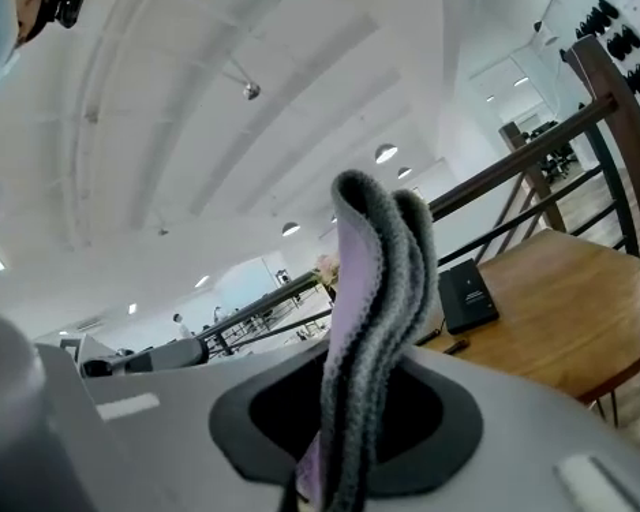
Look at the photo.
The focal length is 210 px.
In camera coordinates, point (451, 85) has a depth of 2.0 m.
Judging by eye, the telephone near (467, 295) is 0.5 m from the camera.
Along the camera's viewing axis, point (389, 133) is 5.4 m out.
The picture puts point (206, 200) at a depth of 5.0 m.
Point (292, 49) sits 2.4 m from the camera.
